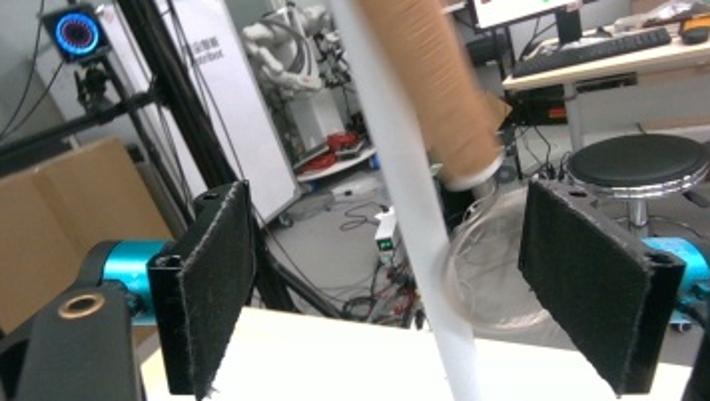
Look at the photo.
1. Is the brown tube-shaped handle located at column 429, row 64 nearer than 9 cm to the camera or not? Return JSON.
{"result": false}
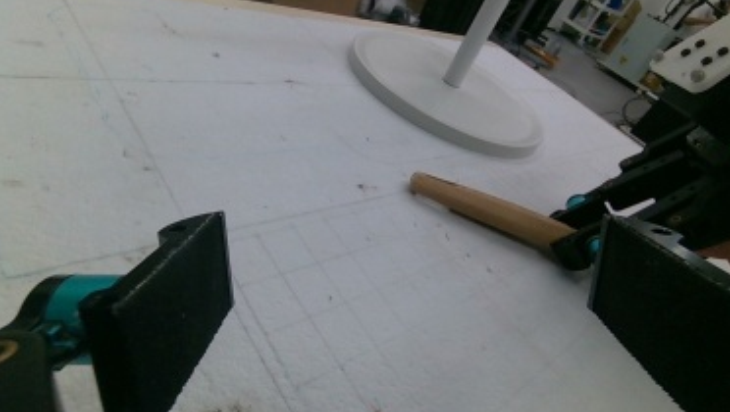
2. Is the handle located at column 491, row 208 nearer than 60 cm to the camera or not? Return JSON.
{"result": true}
